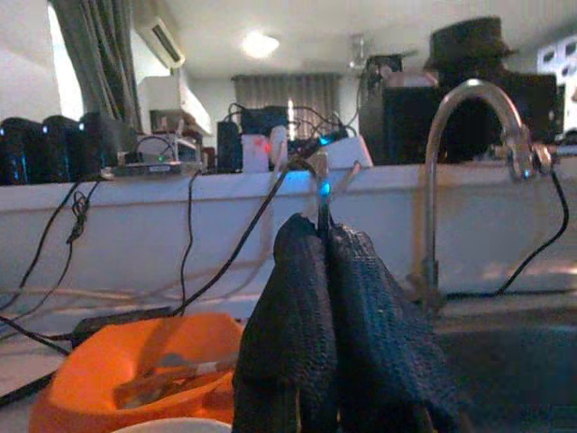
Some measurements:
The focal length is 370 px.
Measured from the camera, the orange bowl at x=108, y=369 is 40 cm away.
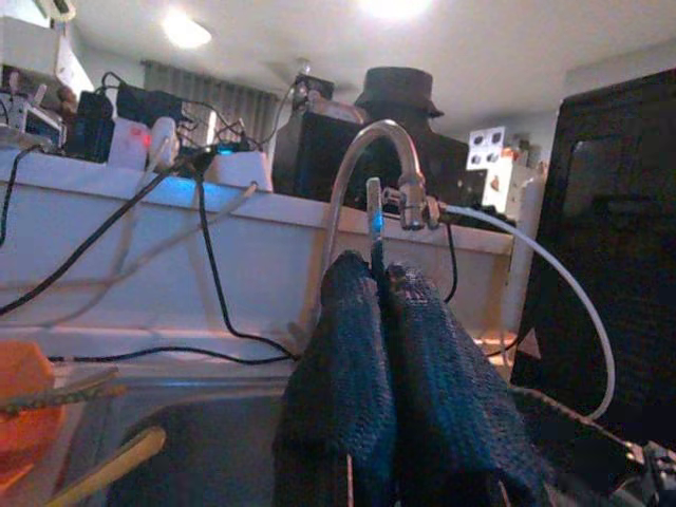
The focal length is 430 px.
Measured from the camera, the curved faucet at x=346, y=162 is 52 cm away.
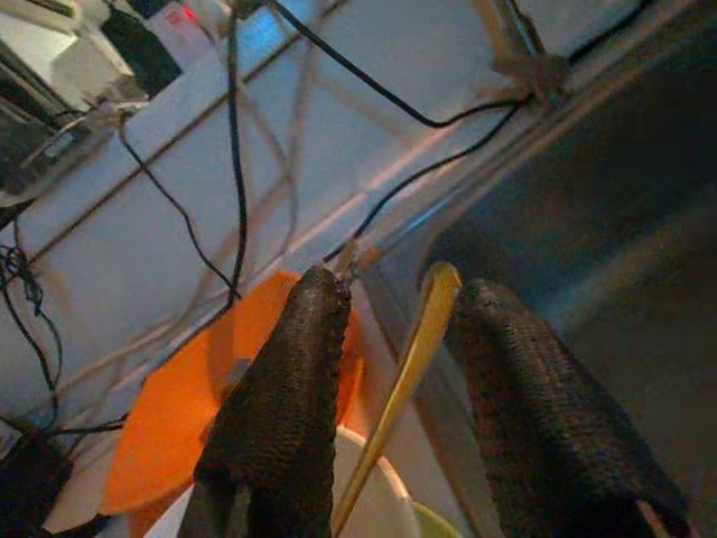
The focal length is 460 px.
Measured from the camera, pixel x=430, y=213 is 45 cm away.
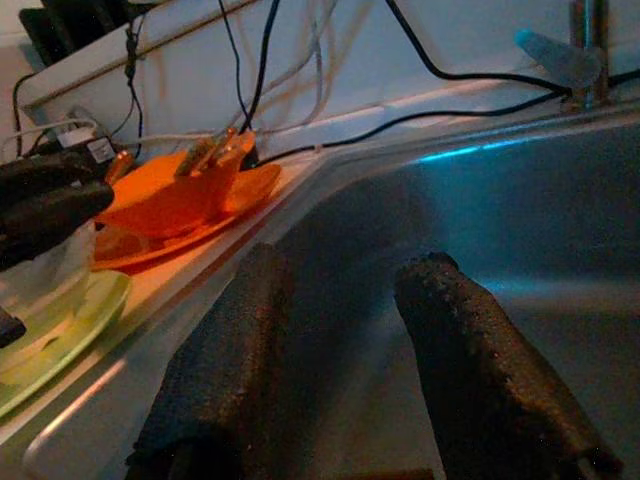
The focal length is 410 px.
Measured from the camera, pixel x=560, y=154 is 33 cm away.
